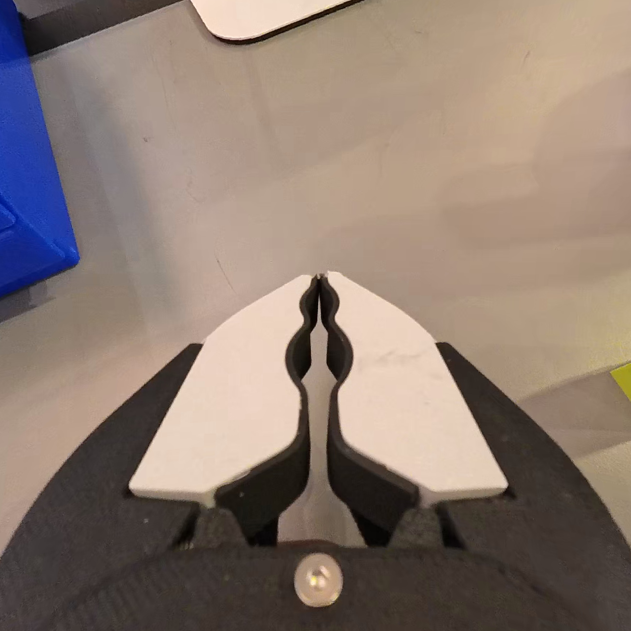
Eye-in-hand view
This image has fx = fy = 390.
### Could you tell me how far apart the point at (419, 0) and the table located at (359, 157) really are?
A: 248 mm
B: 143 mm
B

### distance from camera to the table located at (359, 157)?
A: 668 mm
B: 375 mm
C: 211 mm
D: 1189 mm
C

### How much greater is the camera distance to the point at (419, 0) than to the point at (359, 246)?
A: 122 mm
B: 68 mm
B

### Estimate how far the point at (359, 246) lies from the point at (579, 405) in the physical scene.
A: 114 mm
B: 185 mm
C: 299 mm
A

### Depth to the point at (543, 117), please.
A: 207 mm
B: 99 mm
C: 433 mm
A

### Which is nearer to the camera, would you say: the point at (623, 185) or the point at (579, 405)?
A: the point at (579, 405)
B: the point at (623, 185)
A

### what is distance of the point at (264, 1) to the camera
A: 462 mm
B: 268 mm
B

